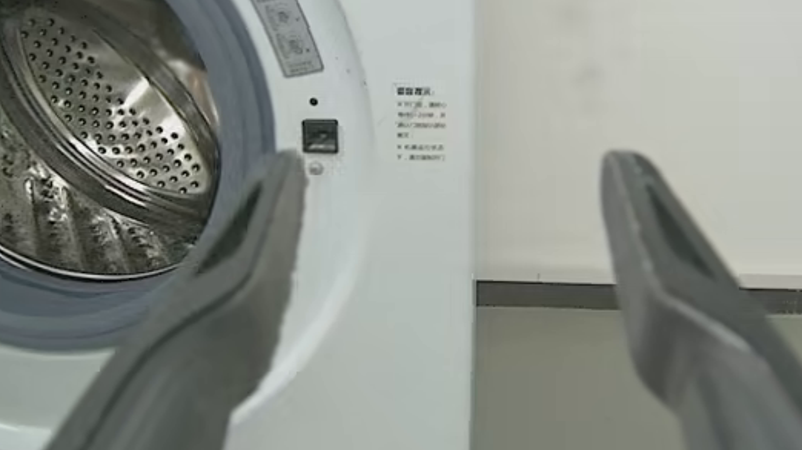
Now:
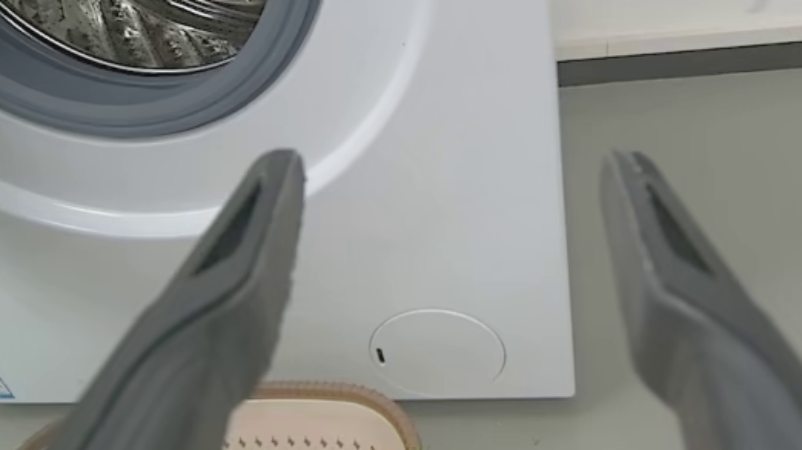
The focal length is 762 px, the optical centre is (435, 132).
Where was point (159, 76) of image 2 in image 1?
[80, 281]
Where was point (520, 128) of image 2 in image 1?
[432, 386]
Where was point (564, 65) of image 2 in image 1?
[484, 287]
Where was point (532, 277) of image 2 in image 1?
out of view
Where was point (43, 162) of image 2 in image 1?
out of view
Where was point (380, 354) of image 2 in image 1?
out of view
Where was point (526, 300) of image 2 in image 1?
out of view
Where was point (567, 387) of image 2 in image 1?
out of view
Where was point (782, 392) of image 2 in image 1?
on the gripper
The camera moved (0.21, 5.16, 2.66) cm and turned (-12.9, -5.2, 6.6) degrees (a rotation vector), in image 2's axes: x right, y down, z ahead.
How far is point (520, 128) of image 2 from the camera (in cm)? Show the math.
Match in image 1: (432, 386)
Lens distortion: small
Without the rotation = (432, 386) rotated by (12.9, 5.2, -6.6) degrees = (518, 202)
Shift in y = 202 - 128 = 74 px
Pixels from centre = 202 - 132 = 70 px
Depth = (focal length · move down - pixels from centre · move ahead) / shift = (762 · 5.16 - 70 · 2.66) / 74 = (3931.92 - 186.2) / 74 = 3745.72 / 74 = 50.6 cm
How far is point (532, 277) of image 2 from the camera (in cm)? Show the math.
Match in image 1: out of view, so can't triangulate
Depth by eye ≈ 57.6 cm
